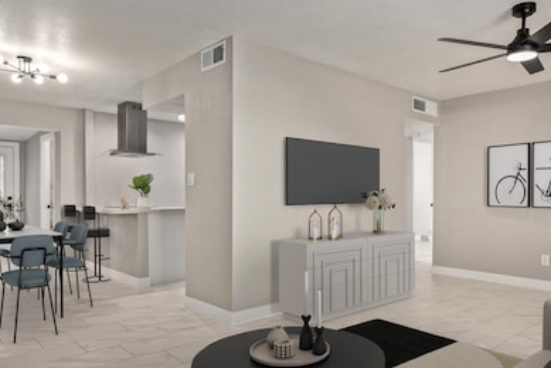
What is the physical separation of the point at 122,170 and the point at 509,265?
6.62 m

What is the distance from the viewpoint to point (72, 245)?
5.47 m

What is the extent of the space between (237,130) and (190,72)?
1.11m

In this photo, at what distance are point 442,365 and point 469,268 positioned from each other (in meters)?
3.84

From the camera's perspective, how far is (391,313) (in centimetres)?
460

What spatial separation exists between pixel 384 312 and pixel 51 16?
166 inches

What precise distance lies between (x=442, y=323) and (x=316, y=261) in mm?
1356

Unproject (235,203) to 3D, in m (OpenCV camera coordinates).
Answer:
(-0.38, 0.19, 4.30)

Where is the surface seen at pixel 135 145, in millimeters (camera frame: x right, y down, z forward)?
(-2202, -603, 7077)

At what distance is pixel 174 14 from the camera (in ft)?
12.6

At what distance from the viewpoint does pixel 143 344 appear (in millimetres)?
3664

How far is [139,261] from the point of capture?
5976mm

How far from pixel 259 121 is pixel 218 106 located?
430 mm

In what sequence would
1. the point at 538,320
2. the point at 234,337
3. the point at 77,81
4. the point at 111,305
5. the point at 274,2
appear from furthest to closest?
the point at 77,81
the point at 111,305
the point at 538,320
the point at 274,2
the point at 234,337

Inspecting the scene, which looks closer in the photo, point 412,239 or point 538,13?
point 538,13

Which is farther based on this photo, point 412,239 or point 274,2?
point 412,239

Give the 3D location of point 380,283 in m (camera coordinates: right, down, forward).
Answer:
(1.18, 1.12, 4.90)

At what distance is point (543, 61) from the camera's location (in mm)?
4983

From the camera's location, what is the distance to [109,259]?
6771 mm

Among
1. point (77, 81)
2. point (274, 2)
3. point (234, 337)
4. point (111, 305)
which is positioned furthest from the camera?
point (77, 81)

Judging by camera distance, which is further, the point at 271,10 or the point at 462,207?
the point at 462,207

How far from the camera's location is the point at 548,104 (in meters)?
5.76

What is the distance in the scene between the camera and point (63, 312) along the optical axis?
459 cm
